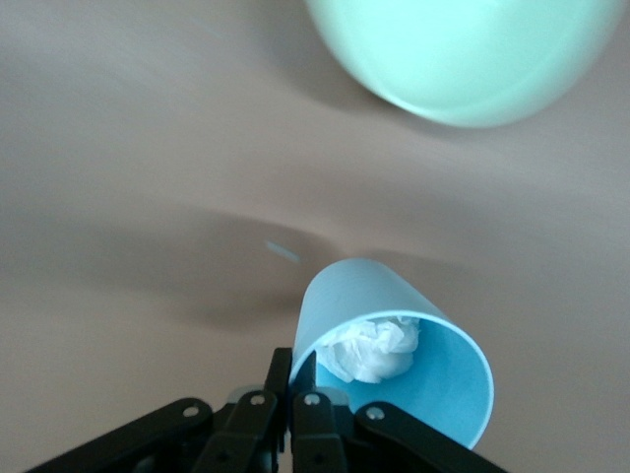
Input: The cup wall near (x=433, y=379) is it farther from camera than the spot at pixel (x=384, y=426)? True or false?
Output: true
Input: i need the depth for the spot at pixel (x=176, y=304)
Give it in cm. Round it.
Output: 25 cm
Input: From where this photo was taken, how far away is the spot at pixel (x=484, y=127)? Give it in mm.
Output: 241 mm
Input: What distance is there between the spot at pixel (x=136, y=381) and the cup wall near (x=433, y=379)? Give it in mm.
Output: 206 mm
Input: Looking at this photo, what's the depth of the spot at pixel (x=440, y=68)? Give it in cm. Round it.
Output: 21 cm
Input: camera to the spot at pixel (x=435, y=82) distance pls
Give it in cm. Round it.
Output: 21 cm
